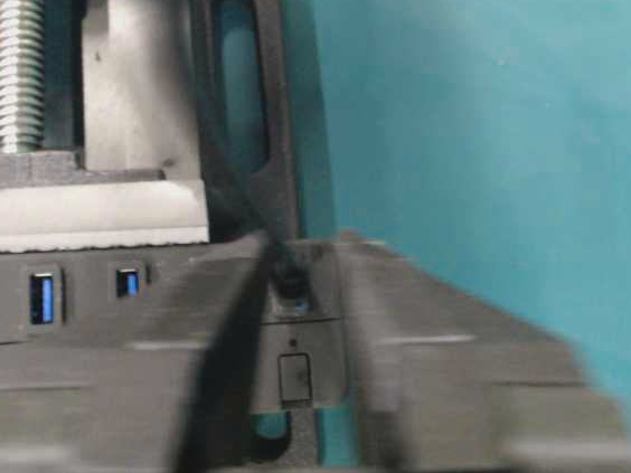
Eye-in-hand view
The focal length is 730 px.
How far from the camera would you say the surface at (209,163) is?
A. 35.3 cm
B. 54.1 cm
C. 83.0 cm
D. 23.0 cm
D.
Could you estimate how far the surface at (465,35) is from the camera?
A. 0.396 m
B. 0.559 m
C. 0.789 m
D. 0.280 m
D.
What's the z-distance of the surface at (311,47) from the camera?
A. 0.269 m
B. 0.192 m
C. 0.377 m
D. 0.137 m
A.
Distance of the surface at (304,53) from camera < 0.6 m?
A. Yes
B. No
A.
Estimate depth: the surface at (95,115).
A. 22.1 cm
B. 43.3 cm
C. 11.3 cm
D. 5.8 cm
A.
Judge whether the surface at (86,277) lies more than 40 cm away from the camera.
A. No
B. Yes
A.
